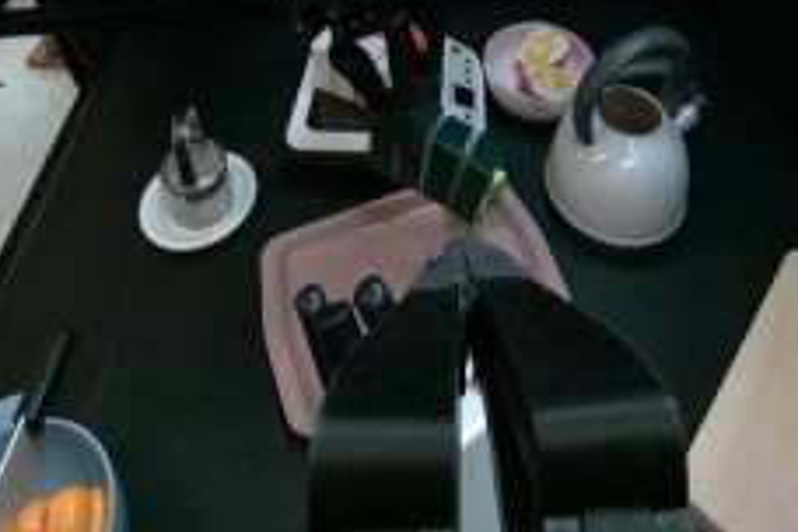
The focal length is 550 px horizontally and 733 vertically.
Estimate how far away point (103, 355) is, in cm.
38.1
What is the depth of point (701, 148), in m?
0.527
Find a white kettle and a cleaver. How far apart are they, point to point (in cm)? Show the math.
White kettle: pixel (631, 155), depth ≈ 42.4 cm
Cleaver: pixel (8, 470), depth ≈ 27.3 cm
Offset across the image ≈ 38.6 cm
Depth offset = 42.4 - 27.3 = 15.1 cm
Distance = √(offset across the image² + depth offset²) = √(38.6² + 15.1²) = 41.4 cm
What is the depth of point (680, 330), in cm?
39.5
